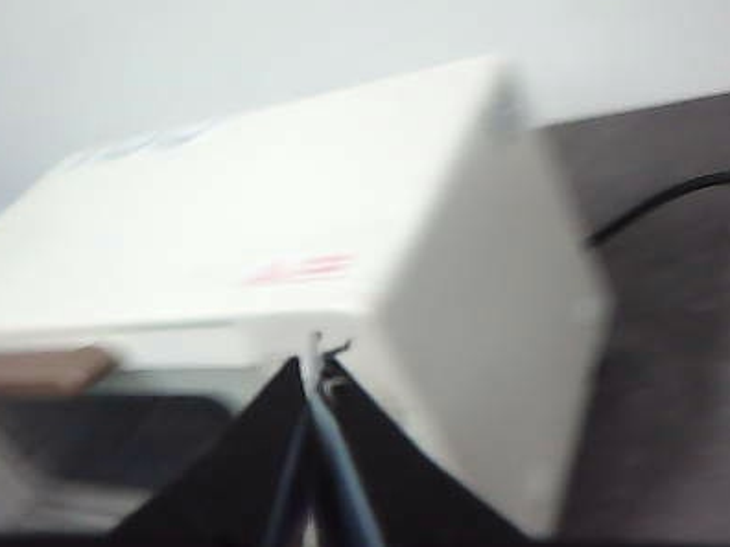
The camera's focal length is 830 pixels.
Prompt: How far is the spot at (391, 43) from where the picture was taken?
Response: 77.3 cm.

Prompt: The spot at (515, 102) or the spot at (69, 199), which one's closer?
Response: The spot at (515, 102).

Prompt: Checking: how far is the spot at (708, 334) from my camera right now?
Response: 50.0 cm.

Prompt: What depth would a depth sensor at the camera report for the spot at (526, 30)?
Response: 72.9 cm.

Prompt: How far is the spot at (563, 326) from where the picture was taken?
Response: 44.7 cm.

